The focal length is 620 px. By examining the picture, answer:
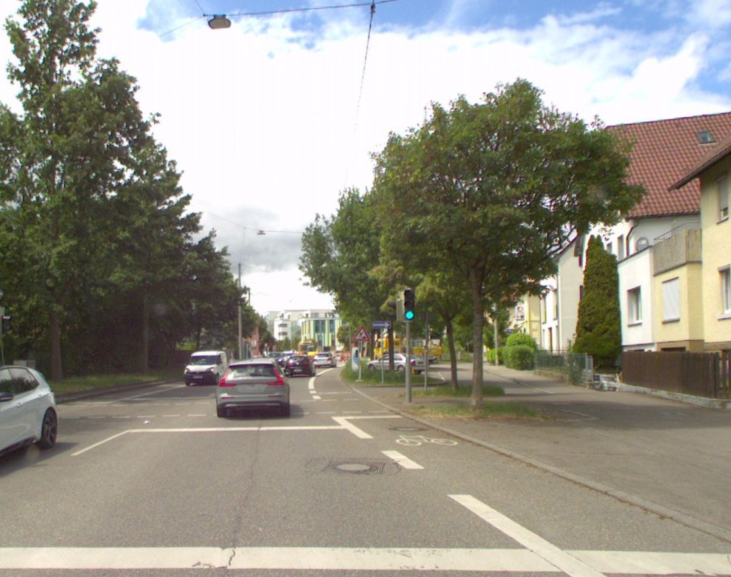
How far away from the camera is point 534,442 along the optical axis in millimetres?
10765

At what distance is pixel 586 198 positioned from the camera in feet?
44.0

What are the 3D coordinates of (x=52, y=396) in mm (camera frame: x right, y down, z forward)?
(-5678, 1903, 10256)

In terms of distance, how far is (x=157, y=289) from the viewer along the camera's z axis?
1513 inches

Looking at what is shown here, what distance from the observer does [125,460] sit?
28.1 ft

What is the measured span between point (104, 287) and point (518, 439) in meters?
24.6

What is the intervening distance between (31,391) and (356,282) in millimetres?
20499

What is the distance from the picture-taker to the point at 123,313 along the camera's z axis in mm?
39242

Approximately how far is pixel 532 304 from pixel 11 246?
5342 centimetres

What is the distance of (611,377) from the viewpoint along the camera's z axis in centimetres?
3167

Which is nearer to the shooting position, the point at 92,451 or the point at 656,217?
the point at 92,451

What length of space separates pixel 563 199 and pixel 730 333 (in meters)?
11.3

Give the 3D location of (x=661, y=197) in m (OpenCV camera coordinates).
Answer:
(13.02, -3.97, 33.22)

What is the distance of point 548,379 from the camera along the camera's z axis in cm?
3431

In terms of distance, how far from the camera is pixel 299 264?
33.1 metres

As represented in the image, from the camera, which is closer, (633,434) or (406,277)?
(633,434)

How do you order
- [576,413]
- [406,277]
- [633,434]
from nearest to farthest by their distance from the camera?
1. [633,434]
2. [576,413]
3. [406,277]

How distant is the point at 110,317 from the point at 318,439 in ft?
101

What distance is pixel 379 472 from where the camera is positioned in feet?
26.0

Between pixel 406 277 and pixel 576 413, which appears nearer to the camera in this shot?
pixel 576 413

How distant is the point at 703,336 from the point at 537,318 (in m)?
41.1

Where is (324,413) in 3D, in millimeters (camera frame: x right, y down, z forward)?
(-1156, 3141, 15790)

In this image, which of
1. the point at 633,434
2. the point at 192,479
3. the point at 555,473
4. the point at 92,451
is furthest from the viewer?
the point at 633,434
